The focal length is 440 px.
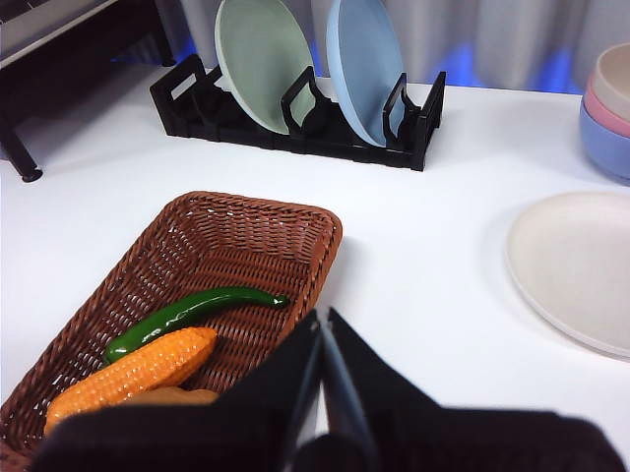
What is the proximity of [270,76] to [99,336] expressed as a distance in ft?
1.364

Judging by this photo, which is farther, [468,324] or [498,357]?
[468,324]

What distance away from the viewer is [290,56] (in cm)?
66.3

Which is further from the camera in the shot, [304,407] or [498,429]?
[304,407]

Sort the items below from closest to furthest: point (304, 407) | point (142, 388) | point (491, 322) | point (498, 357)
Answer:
point (304, 407) → point (142, 388) → point (498, 357) → point (491, 322)

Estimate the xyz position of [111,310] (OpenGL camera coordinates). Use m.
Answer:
(-0.188, -0.067, -0.397)

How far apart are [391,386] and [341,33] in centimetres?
48.9

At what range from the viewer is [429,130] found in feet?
1.962

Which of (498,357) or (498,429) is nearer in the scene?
(498,429)

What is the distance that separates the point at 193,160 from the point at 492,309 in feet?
1.473

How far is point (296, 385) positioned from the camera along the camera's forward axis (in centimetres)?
8.5

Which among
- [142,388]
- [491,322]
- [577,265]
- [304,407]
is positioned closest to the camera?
[304,407]

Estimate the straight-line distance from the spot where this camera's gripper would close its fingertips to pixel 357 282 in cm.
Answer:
32.8

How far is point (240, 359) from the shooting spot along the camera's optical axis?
39.1cm

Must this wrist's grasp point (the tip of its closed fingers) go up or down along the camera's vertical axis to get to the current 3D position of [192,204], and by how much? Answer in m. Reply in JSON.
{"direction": "up", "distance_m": 0.059}

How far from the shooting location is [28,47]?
590 millimetres

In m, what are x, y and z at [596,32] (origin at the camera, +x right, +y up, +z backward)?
(0.382, 0.283, -0.620)

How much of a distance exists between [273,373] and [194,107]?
2.197ft

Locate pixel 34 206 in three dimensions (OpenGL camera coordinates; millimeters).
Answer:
(-385, 37, -596)

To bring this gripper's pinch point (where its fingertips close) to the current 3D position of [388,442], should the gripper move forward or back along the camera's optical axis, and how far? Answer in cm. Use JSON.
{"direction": "back", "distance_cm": 7.2}

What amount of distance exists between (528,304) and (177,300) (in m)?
0.340

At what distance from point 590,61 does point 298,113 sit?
1.418ft

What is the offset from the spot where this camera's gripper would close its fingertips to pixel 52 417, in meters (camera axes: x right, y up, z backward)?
(-0.190, -0.103, -0.179)

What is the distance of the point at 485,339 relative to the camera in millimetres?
400

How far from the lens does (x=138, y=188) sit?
606mm

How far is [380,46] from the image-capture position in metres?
0.603

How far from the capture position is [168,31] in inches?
32.94
